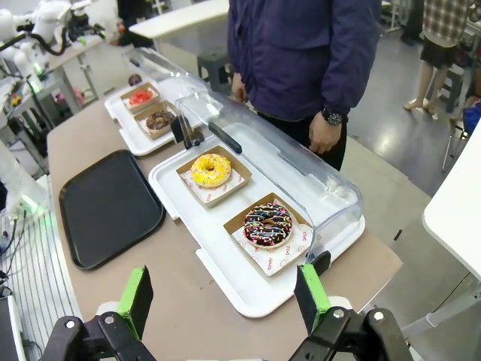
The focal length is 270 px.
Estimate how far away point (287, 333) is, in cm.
40.4
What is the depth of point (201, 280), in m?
0.492
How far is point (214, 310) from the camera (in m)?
0.450
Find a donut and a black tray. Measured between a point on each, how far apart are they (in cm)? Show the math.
Donut: pixel (267, 223), depth: about 51.9 cm
Black tray: pixel (110, 208), depth: about 63.9 cm
Gap in the image plane: about 38.4 cm
Depth gap = 63.9 - 51.9 = 12.0 cm
Distance = sqrt(gap in the image plane^2 + depth gap^2) = sqrt(38.4^2 + 12.0^2) = 40.2 cm
